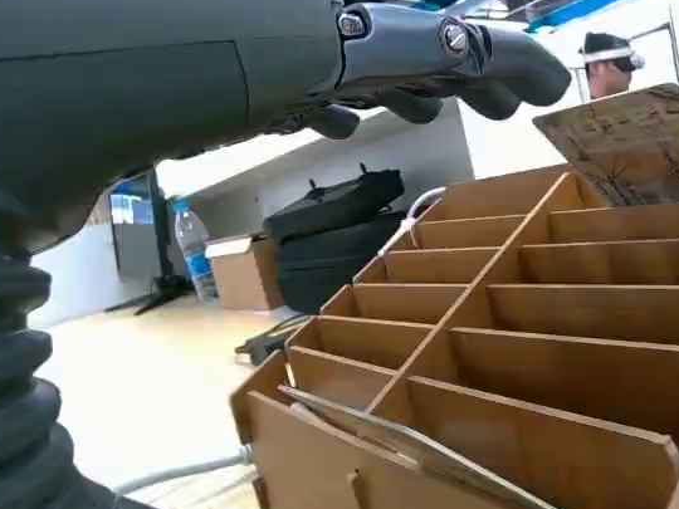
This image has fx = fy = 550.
- Give the depth of pixel x=643, y=499 relative to the camera. In cm, please.
- ~12.3 cm.
- Give the depth of pixel x=659, y=498 relative to the camera. In cm, please.
- ~11.9 cm.
- Give the depth of pixel x=541, y=155 relative to the camera. In cm, please.
- ~59.5 cm.
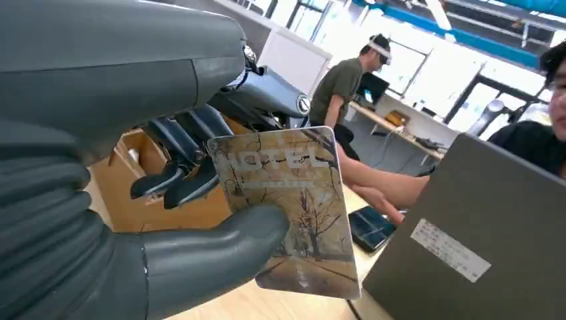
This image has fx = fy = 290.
- Give the depth of pixel x=154, y=221 relative to the camera. In cm, please.
- ~27.5 cm.
- Give the depth of pixel x=205, y=205 relative to the camera. In cm, please.
- ~30.5 cm.
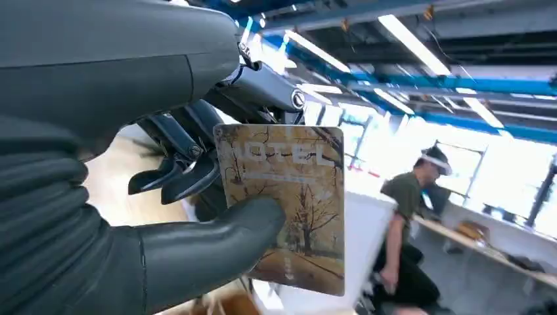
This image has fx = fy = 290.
- Give the depth of pixel x=155, y=203 relative to the camera. In cm, please.
- ~84.3 cm.
- Give the depth of pixel x=400, y=188 relative to the camera. In cm, please.
- ~187.9 cm.
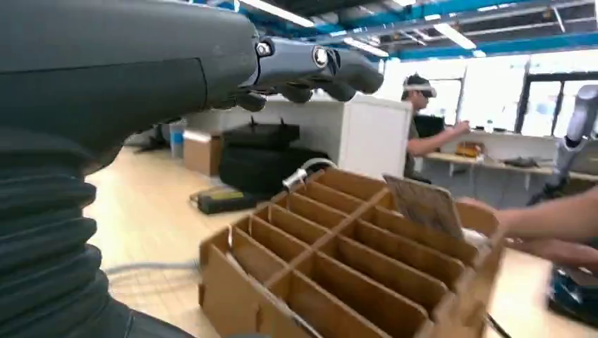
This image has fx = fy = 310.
- Give the depth of pixel x=490, y=284 relative to the camera. In cm, please.
- ~24.8 cm.
- Give the depth of pixel x=398, y=291 relative to the camera. In cm, please.
- ~22.1 cm.
